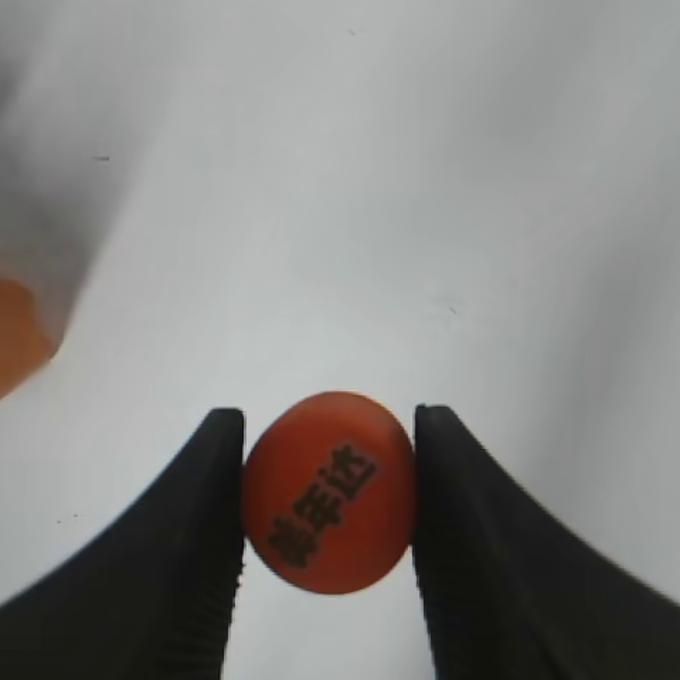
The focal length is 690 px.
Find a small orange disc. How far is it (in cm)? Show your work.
Pixel: (327, 503)
Edges: (329, 393), (329, 592)
Size in pixels = 592 − 393 = 199 px
Actual size ≈ 3.1 cm
Depth = focal length × actual size ÷ size in pixels = 690 × 3.1 ÷ 199 = 10.7 cm
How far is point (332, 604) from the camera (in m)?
0.356
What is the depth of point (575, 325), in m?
0.329
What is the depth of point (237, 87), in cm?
33.2
